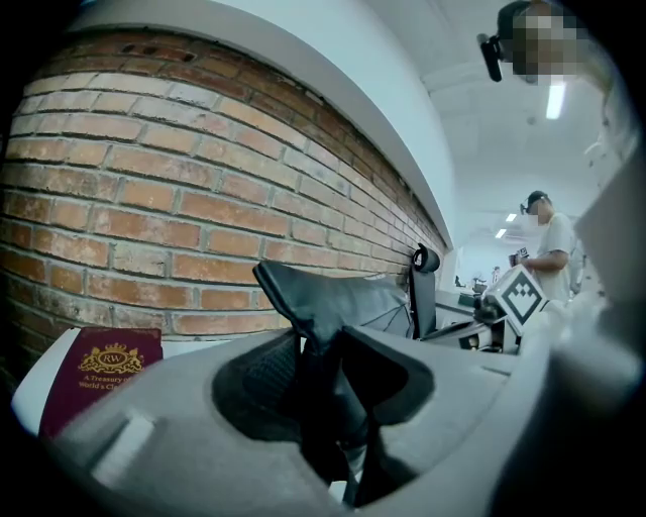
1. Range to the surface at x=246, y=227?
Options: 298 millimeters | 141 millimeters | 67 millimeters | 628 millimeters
298 millimeters
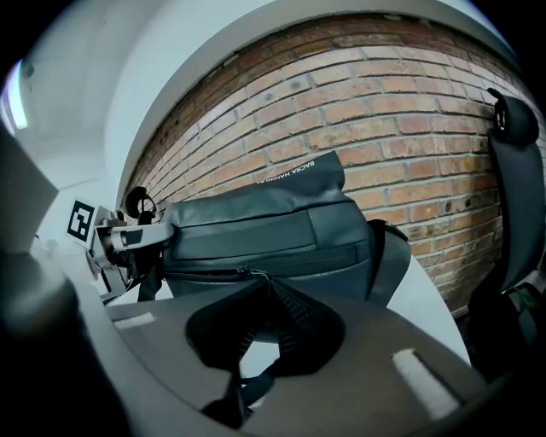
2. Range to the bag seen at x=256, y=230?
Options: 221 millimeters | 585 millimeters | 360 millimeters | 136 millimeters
136 millimeters
